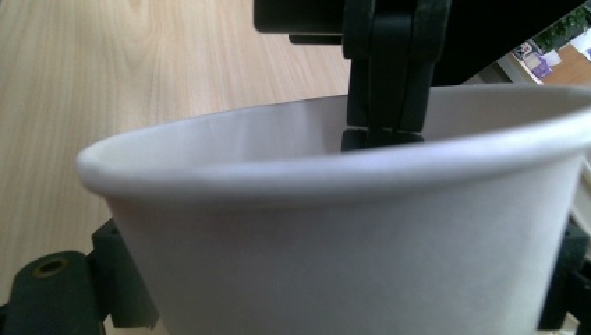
What is the distance between pixel [49, 141] and pixel [280, 62], measured point to point (millimetres)?
around 231 millimetres

Estimate how far from the lens pixel [114, 67] is. (Unit: millimetres)
around 207 millimetres

Report the point-to-point distance between pixel [101, 277] and pixel [94, 129]. (Unit: millimetres)
around 129 millimetres

What's the 3D distance pixel [114, 67] to pixel [60, 116] (millimetres)?
around 56 millimetres

I want to know how far pixel [60, 116] is from the camera. (Unit: millimetres)
around 169 millimetres

Which one is more distant from the lens: pixel [223, 41] or pixel [101, 277]?
pixel [223, 41]

distance camera pixel [49, 141]
(Unit: millimetres)
around 159 millimetres

How much distance separates the camera from pixel [280, 62] (millimetres)?
around 332 millimetres

